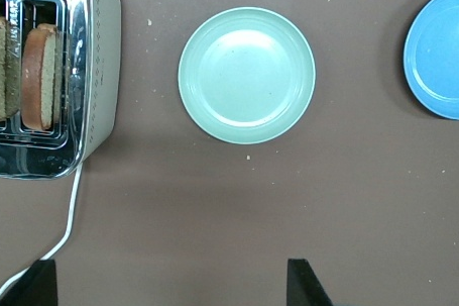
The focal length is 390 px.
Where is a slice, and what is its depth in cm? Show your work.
Pixel: (38, 59)
Opposite edges: (36, 129), (40, 24)
Apparent span = √((40 - 36)² + (129 - 24)²) = 105 px
Physical span ≈ 10.4 cm
Depth = focal length · physical span / apparent span = 390 · 10.4 / 105 = 38.6 cm
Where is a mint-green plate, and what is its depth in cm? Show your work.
Pixel: (247, 69)
Opposite edges: (179, 75), (315, 75)
Apparent span = 315 - 179 = 136 px
Physical span ≈ 19.8 cm
Depth = focal length · physical span / apparent span = 390 · 19.8 / 136 = 56.8 cm
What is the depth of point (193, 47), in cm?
56.4
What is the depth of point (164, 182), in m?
0.62
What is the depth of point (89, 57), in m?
0.41
